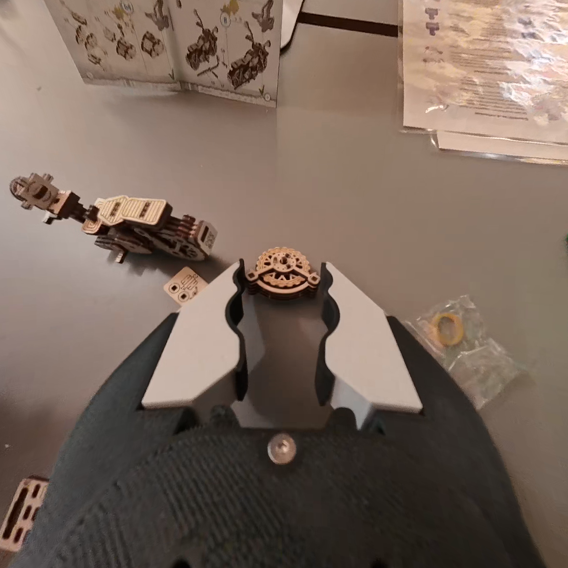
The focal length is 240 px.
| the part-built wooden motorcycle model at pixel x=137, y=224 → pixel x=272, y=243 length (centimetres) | 8 |
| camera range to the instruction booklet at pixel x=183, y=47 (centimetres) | 20 |
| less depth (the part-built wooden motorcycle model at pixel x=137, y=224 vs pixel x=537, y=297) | part-built wooden motorcycle model at pixel x=137, y=224 |
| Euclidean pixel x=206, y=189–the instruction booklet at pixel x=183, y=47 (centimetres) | 12 |
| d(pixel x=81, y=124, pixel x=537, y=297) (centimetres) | 38 |
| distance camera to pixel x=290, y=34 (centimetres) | 24 |
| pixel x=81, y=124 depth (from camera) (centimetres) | 21 |
